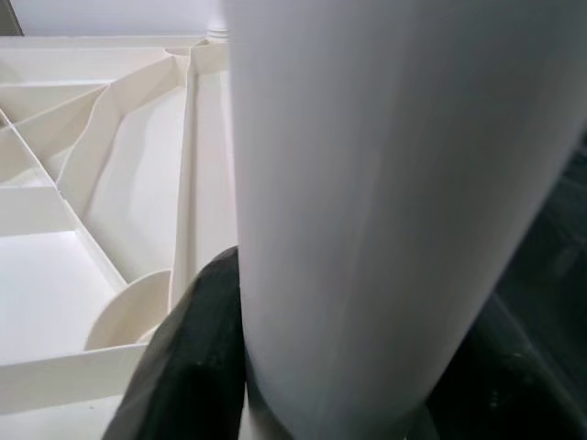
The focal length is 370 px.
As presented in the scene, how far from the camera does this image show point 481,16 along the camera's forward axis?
4.1 centimetres

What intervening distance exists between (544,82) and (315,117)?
0.094 feet

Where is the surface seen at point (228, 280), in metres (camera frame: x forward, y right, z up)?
(0.067, -0.012, -0.012)

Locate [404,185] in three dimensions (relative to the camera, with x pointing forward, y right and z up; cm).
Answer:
(5.2, 1.5, 0.4)

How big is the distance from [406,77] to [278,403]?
0.054 m

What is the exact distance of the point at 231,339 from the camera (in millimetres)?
60

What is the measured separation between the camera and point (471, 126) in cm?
4.8

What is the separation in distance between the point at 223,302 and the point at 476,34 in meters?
0.053

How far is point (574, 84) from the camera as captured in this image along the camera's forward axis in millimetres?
47

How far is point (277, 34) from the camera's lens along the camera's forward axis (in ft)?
0.157

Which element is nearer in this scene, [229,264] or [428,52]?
[428,52]

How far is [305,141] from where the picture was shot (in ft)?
0.171

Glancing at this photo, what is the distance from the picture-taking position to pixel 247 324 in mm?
61

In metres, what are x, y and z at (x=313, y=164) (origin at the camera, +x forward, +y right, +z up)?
(0.053, 0.003, 0.007)

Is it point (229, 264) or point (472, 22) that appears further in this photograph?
point (229, 264)

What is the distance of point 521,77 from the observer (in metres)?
0.045

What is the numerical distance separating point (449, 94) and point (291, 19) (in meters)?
0.022

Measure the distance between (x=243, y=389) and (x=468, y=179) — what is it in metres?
0.050

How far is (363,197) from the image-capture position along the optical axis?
0.053 meters

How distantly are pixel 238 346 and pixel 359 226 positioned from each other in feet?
0.093
